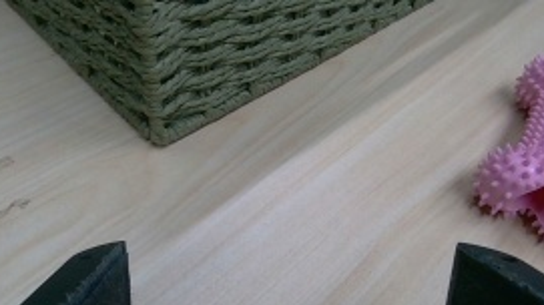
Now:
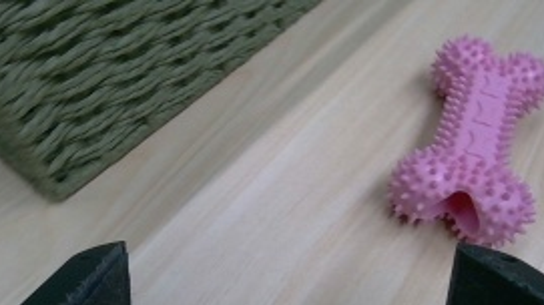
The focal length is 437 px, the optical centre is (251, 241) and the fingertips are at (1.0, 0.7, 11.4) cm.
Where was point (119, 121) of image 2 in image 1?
[228, 81]
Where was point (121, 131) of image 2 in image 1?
[227, 91]
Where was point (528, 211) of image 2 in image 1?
out of view
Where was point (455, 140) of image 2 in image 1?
out of view
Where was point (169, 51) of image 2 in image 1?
[285, 24]
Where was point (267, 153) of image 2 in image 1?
[357, 134]
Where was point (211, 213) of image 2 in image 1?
[302, 179]
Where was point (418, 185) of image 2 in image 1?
[510, 174]
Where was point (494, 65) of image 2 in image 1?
out of view
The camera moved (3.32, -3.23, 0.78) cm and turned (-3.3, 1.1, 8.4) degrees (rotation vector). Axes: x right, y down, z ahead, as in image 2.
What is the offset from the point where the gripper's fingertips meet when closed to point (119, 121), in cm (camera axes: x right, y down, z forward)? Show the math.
Match in image 1: (228, 81)
Lens distortion: small
Without the rotation = (228, 81) rotated by (3.3, -1.1, -8.4) degrees = (193, 57)
Parallax in x = 193 - 119 = 74 px
Pixels from centre = 193 - 251 = -58 px
Depth = (focal length · move right - pixels from centre · move ahead) / parallax = (437 · 3.32 - (-58) · 0.78) / 74 = (1450.84 - (-45.24)) / 74 = 1496.08 / 74 = 20.2 cm
Right of the camera = (x - centre x) · depth / focal length = (119 - 251) · 20.2 / 437 = -6.1 cm
Down from the camera = (y - centre y) · depth / focal length = (121 - 241) · 20.2 / 437 = -5.5 cm
Offset = (right, down, depth) - fingertips = (-6.1, -5.5, 20.2) - (1.0, 0.7, 11.4) = (-7.1, -6.2, 8.8) cm
Is that point where the fingertips would close? no
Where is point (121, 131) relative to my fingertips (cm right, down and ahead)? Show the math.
Match in image 1: (227, 91)
Lens distortion: small
Without the rotation = (227, 91) rotated by (3.3, -1.1, -8.4) degrees = (194, 68)
Parallax in x = 194 - 121 = 73 px
Pixels from centre = 194 - 251 = -57 px
Depth = (focal length · move right - pixels from centre · move ahead) / parallax = (437 · 3.32 - (-57) · 0.78) / 73 = (1450.84 - (-44.46)) / 73 = 1495.3 / 73 = 20.5 cm
Right of the camera = (x - centre x) · depth / focal length = (121 - 251) · 20.5 / 437 = -6.1 cm
Down from the camera = (y - centre y) · depth / focal length = (131 - 241) · 20.5 / 437 = -5.2 cm
Offset = (right, down, depth) - fingertips = (-6.1, -5.2, 20.5) - (1.0, 0.7, 11.4) = (-7.1, -5.9, 9.1) cm
Is that point where the fingertips would close? no
